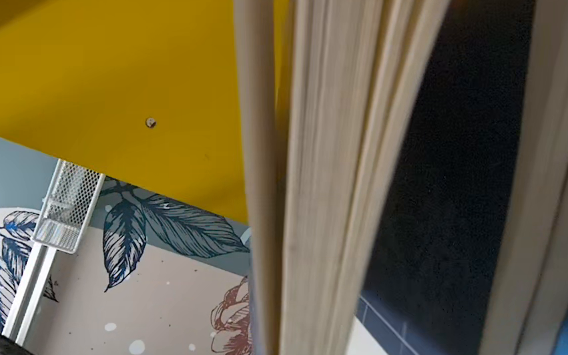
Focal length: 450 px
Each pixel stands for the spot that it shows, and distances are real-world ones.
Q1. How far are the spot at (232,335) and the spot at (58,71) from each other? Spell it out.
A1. five hundred fifty-eight millimetres

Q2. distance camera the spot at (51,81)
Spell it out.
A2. two hundred fifty-three millimetres

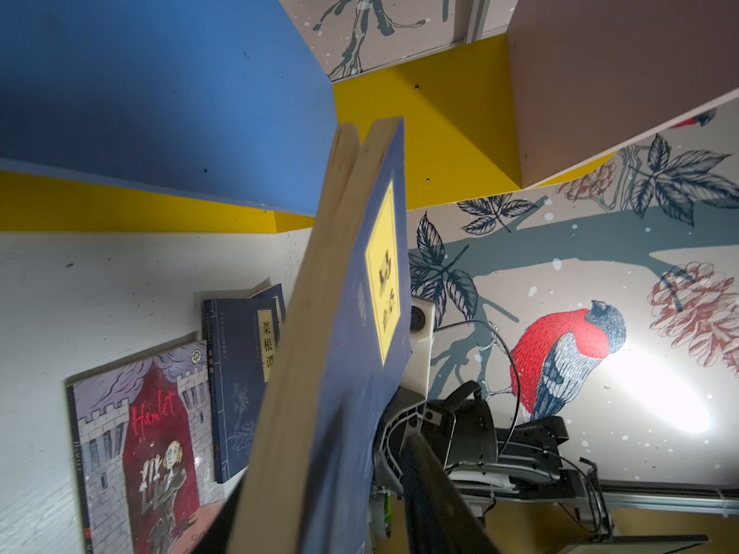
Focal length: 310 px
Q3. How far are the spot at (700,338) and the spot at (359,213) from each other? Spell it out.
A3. nine hundred forty-seven millimetres

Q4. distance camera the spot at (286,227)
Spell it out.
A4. five hundred twenty-seven millimetres

